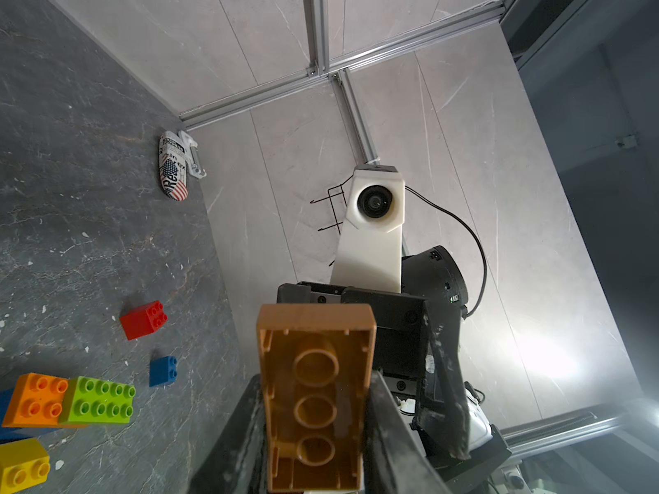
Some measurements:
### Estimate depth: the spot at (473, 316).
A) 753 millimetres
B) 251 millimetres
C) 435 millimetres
A

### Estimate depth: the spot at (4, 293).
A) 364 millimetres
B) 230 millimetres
B

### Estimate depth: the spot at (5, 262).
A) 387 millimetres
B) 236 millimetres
B

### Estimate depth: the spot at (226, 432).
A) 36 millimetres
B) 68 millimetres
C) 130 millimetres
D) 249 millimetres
B

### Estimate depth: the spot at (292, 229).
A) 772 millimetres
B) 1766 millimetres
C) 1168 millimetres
A

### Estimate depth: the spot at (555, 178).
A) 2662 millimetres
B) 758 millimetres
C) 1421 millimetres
B

